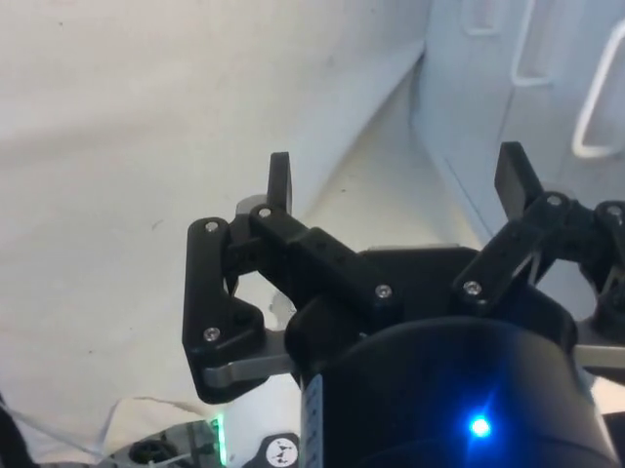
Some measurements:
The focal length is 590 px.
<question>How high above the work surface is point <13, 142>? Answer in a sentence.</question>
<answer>It's 0 millimetres up.</answer>
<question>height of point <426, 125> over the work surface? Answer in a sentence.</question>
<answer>Its height is 35 millimetres.</answer>
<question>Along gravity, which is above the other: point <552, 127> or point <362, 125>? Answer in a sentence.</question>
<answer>Point <552, 127> is higher.</answer>
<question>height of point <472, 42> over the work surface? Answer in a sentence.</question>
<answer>It's 97 millimetres up.</answer>
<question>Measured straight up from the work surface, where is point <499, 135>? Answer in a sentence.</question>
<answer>Its height is 169 millimetres.</answer>
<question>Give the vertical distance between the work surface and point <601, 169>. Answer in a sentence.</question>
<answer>It's 275 millimetres up.</answer>
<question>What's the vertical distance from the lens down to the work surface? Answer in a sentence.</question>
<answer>It's 500 millimetres up.</answer>
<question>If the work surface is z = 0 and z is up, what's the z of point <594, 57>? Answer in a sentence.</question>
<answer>Its height is 240 millimetres.</answer>
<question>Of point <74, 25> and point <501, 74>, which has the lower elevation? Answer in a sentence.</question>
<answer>It's point <74, 25>.</answer>
